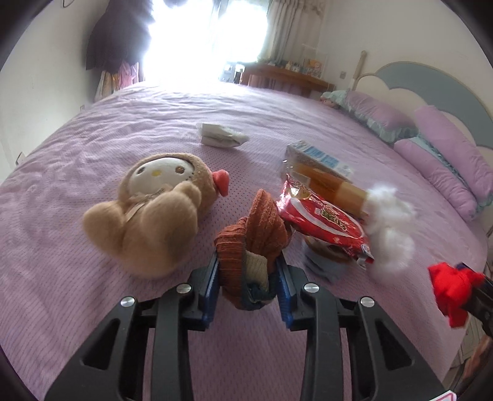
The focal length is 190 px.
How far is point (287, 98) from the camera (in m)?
0.999
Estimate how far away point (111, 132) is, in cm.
29.6
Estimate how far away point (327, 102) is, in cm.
124.4
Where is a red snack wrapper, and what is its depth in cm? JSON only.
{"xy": [323, 225], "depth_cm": 13.3}
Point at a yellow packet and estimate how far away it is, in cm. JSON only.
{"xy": [336, 185], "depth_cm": 20.7}
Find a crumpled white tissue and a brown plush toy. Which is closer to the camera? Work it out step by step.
Crumpled white tissue: at (220, 135), depth ~ 28.0 cm
Brown plush toy: at (154, 212), depth ~ 9.4 cm
Compare the depths: 9.4 < 28.0
Answer: brown plush toy
